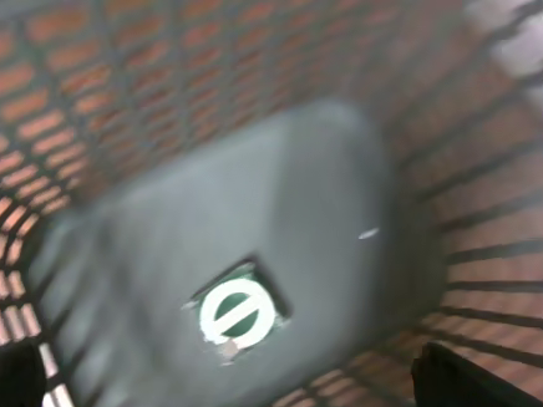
What distance separates the round green-and-white label at column 236, row 310 from the camera, in mm?
=> 342 millimeters
Where does the round green-and-white label at column 236, row 310 sit laterally compared with the fingertips, in mm?
=> 9 millimeters right
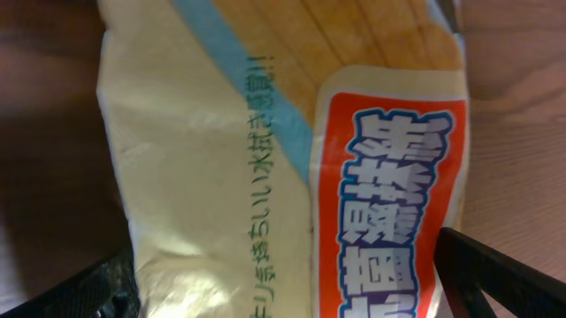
What distance separates the cream bag at column 221, row 177 from the camera, in mm?
=> 99 millimeters
Where does the cream bag at column 221, row 177 sit laterally compared with the fingertips, in mm?
=> 20 millimeters left
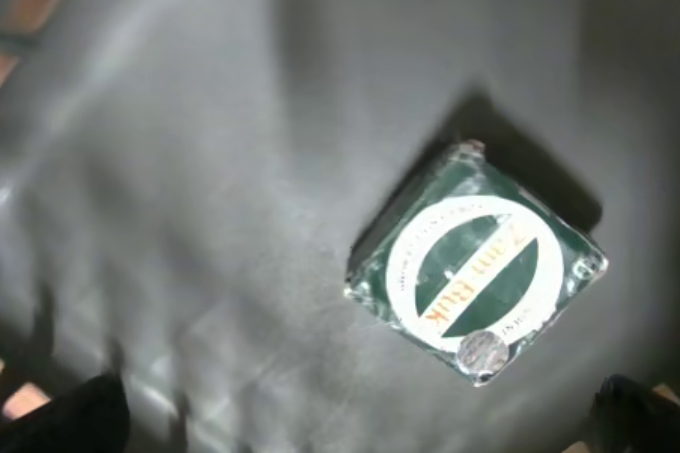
What distance separates the small square packet at column 474, row 267 from the camera, in mm?
=> 156 millimeters
Where does the small square packet at column 474, row 267 sit laterally compared with the fingertips, in mm?
=> 39 millimeters right
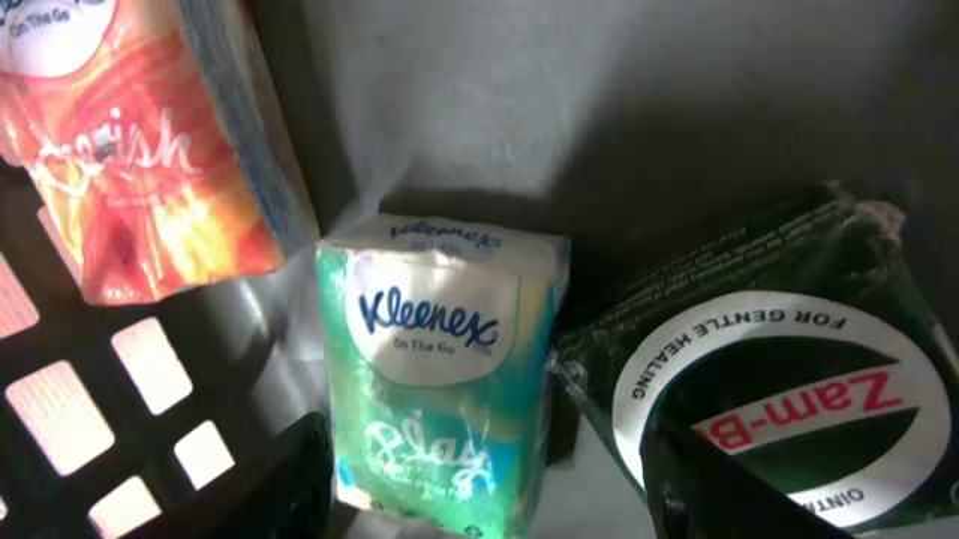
What distance separates the Kleenex pack at column 442, row 352 from the camera, in mm?
=> 96 millimeters
Where does the Kleenex pack at column 442, row 352 sit laterally compared with the fingertips, in mm?
=> 7 millimeters left
